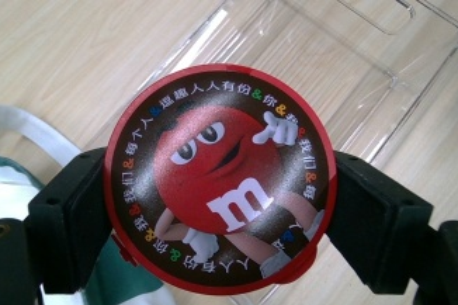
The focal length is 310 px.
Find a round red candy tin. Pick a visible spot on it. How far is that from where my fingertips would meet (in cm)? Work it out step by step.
Where the fingertips would meet: pixel (222, 174), depth ≈ 11.2 cm
Round red candy tin: pixel (221, 163), depth ≈ 8.7 cm
Ahead = object depth − fingertip depth = 8.7 − 11.2 = -2.5 cm
Right of the fingertips ≈ -0.2 cm
Down from the fingertips ≈ -0.3 cm
Distance = √(ahead² + right² + down²) = √((-2.5)² + (-0.2)² + (-0.3)²) = 2.5 cm
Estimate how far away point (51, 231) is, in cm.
7.0
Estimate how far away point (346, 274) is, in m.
0.269
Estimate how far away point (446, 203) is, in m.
0.278
